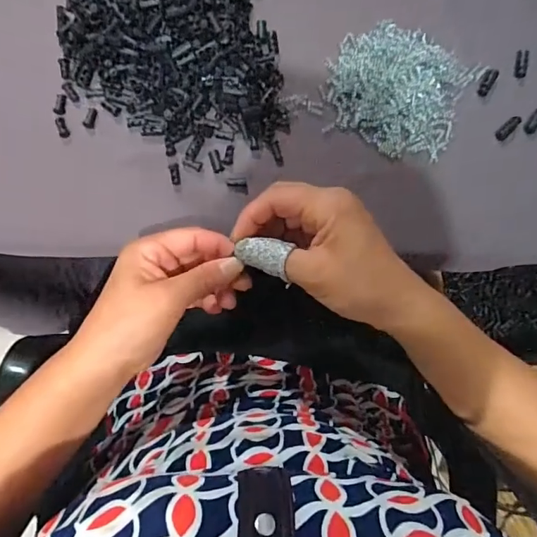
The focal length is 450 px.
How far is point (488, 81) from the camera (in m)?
0.40
